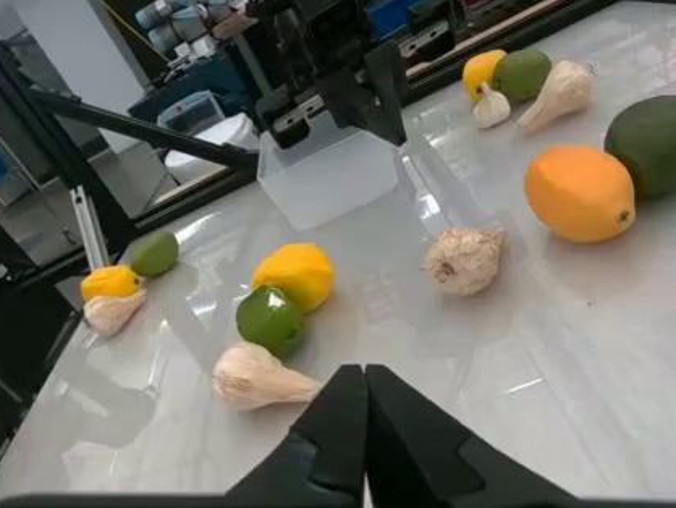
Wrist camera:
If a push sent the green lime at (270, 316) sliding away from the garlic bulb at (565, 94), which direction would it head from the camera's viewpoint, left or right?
left
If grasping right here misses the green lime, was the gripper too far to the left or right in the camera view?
right
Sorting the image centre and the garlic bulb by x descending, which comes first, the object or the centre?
the object
